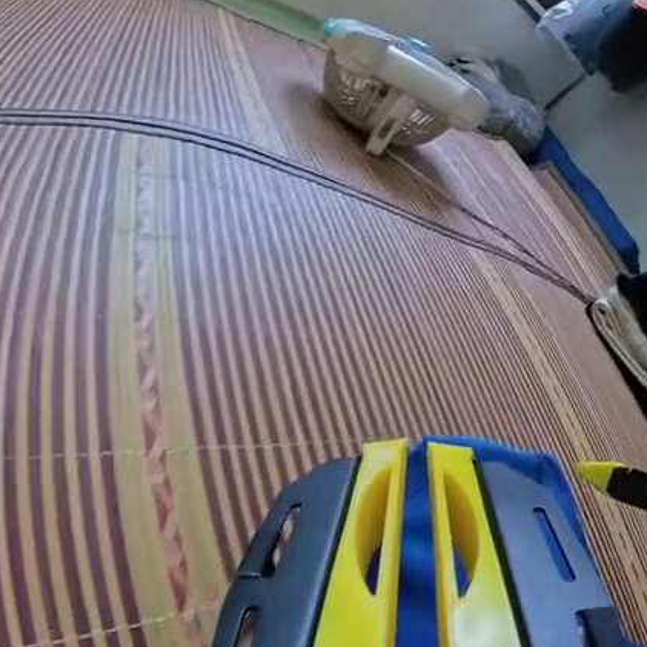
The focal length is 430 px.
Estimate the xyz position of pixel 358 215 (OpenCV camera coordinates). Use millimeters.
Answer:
(50, -165, 667)

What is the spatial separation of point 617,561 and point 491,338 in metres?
0.40

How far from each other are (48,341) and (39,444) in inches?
3.23

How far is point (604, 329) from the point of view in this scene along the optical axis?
97.6 centimetres

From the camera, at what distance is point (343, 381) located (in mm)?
422

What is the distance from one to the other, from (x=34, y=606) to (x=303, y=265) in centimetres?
41.7

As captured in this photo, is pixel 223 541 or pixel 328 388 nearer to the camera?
pixel 223 541

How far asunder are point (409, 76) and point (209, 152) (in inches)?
19.24

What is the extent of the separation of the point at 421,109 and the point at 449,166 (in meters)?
0.27

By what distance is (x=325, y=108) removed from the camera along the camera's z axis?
3.085 ft

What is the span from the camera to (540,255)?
3.640 feet

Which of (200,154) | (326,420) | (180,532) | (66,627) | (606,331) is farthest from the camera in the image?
(606,331)

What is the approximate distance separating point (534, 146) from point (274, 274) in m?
1.97

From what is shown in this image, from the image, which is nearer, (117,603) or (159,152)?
(117,603)

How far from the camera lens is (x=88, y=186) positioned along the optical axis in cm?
42.0

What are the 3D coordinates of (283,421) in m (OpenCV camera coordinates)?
(-0.034, 0.080, 0.357)

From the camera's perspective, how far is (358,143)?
35.11 inches

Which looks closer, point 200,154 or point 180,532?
point 180,532

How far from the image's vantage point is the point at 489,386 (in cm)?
56.4

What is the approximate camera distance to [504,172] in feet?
4.78

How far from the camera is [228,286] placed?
42.6 cm

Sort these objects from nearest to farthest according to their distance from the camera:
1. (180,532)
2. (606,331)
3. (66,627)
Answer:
(66,627)
(180,532)
(606,331)

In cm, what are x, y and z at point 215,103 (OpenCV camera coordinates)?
(-18.1, -36.2, 68.0)
